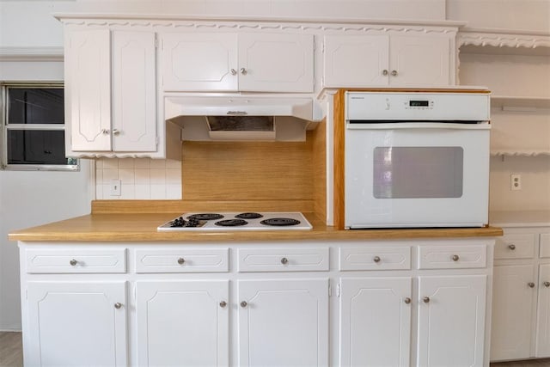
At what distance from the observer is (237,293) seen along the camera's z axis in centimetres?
129

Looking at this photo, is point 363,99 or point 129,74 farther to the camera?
point 129,74

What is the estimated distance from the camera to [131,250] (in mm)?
1273

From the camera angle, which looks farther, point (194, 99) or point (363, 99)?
point (194, 99)

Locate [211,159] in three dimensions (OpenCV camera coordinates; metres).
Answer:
(-0.45, -0.17, 1.92)

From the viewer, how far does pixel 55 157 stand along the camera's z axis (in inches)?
77.7

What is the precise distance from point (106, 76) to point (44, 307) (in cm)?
126

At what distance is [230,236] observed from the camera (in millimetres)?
1263

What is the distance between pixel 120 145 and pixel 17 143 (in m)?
1.03

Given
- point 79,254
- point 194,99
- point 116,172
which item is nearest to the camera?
point 79,254

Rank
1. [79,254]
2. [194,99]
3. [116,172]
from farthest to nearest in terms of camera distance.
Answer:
[116,172]
[194,99]
[79,254]

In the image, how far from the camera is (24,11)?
1868 mm

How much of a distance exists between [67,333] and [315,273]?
3.98ft

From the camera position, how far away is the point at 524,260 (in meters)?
1.58

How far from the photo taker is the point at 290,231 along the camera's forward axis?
127 cm

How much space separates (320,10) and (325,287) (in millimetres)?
1752

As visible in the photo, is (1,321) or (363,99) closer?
(363,99)

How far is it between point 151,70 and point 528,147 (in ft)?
8.85

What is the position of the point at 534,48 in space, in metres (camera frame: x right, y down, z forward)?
(1.79, -0.93, 1.85)

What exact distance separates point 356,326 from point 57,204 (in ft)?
7.01

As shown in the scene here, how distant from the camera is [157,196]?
1896 mm

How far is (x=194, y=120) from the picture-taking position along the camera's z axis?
1.85m

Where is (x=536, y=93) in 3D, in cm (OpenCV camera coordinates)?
(198, -68, 204)
